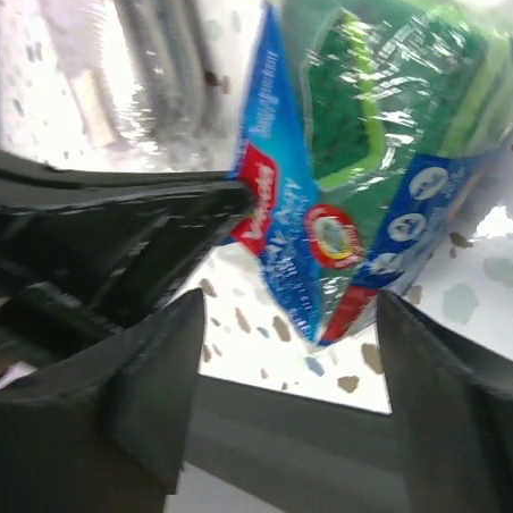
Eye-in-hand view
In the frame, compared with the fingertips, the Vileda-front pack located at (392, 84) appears higher.
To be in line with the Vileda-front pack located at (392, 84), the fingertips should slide 3 cm to the right.
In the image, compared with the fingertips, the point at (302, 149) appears higher.
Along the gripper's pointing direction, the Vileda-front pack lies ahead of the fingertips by 3 cm.
